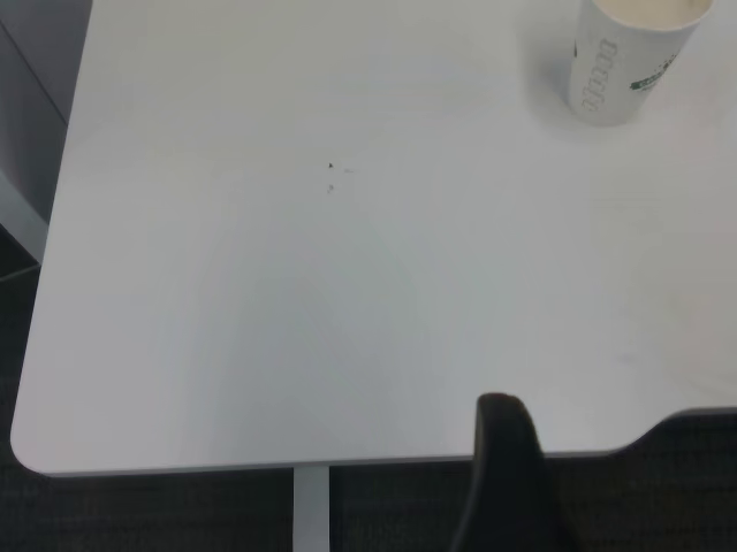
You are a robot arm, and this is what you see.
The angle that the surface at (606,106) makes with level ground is 81°.
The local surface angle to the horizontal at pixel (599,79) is 81°.
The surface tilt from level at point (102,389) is 0°.
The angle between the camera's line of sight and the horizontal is 64°.
